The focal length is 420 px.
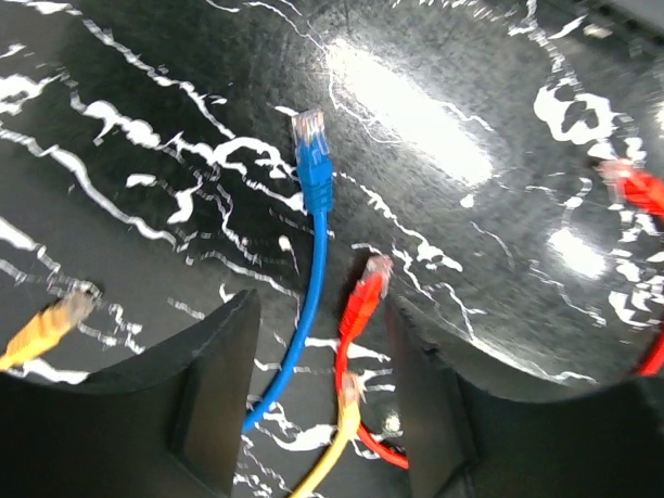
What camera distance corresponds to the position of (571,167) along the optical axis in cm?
20.8

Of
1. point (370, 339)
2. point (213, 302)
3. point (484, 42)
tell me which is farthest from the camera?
point (370, 339)

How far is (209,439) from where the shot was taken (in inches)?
3.39

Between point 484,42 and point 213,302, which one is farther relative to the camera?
point 213,302

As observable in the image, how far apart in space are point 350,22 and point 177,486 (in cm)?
16.8

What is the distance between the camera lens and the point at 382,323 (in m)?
0.224

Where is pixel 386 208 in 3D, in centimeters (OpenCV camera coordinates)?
(2.6, -1.9, 20.1)

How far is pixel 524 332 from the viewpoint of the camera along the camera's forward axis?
0.240m

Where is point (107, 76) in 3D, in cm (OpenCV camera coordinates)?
(-8.8, -6.8, 16.3)

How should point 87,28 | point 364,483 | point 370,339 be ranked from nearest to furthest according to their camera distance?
point 87,28 < point 370,339 < point 364,483

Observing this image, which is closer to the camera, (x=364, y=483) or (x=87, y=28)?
(x=87, y=28)

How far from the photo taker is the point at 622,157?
21.0cm

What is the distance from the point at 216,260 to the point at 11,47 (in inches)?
4.41

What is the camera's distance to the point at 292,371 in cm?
22.6

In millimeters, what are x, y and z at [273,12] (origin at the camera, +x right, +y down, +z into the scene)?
(-23, -92, 164)

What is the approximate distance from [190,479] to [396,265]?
0.153 meters

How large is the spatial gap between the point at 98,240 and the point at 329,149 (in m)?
0.110

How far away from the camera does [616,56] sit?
0.191 meters

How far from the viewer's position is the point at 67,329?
0.189 meters

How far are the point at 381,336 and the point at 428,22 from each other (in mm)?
151

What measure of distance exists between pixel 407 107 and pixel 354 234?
2.44 inches

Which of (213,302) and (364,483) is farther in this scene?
(364,483)

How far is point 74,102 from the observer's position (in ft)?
0.541
